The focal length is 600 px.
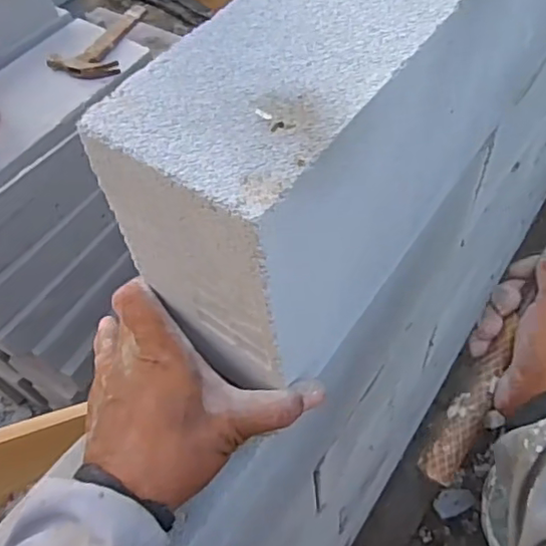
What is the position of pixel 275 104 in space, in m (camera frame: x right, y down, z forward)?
(0.002, -0.074, 0.258)

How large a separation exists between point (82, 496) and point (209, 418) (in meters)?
0.070

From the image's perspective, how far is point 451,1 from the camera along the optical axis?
0.959 ft

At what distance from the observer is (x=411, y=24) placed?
0.284 metres

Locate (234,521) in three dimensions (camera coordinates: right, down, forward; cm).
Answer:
(-2.2, 16.2, 41.3)

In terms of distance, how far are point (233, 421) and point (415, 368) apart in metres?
0.561

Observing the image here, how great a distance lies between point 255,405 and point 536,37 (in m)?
0.401

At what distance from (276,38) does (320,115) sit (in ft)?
0.196

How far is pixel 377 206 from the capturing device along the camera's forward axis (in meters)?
0.331

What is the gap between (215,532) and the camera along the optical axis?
387mm

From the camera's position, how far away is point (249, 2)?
0.996 feet

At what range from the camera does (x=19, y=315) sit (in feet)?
4.285

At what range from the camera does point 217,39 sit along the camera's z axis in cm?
28.7

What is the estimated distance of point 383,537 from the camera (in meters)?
1.469

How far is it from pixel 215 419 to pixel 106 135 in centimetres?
16.2

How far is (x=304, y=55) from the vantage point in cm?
27.7

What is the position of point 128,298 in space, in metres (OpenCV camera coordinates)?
(-0.077, 0.013, 0.351)
